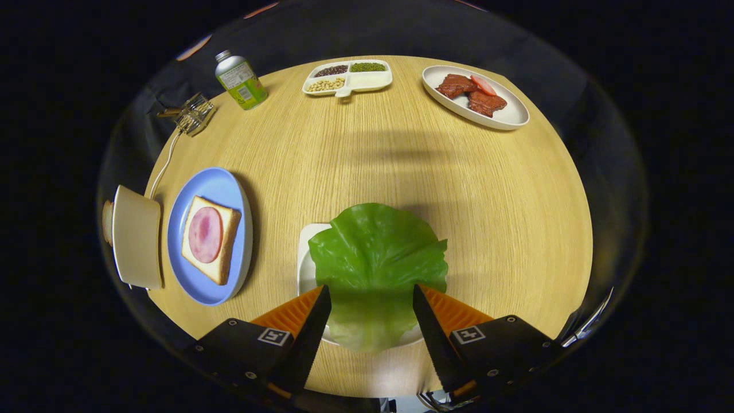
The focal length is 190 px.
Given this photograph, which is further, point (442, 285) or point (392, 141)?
point (392, 141)

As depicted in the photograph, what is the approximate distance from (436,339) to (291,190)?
0.212 meters

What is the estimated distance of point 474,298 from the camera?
16.1 cm

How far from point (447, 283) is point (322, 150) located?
0.738 feet

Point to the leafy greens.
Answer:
(375,258)

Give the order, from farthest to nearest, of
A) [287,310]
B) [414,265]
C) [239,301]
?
[239,301], [414,265], [287,310]

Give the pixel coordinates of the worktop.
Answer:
(373,155)

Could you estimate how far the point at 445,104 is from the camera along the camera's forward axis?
0.702ft

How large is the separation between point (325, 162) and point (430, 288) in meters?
0.189

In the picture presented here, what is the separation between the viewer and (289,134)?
0.230 m

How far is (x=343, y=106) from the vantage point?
0.789ft

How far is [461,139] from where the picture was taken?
0.214m

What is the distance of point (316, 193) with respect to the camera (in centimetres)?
20.1

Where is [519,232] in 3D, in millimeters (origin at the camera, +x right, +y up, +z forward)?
(177, -26, 176)

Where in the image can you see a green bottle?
(241, 80)

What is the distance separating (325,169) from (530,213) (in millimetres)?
268

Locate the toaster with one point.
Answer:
[136, 236]

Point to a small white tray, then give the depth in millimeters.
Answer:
(305,269), 167 millimeters

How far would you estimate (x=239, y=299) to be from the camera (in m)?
0.170

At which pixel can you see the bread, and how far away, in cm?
(226, 241), 17.3 cm

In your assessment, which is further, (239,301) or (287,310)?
(239,301)

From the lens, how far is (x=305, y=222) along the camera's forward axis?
0.193m

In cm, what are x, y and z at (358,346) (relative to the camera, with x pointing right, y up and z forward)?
(-1.2, -13.3, 12.5)
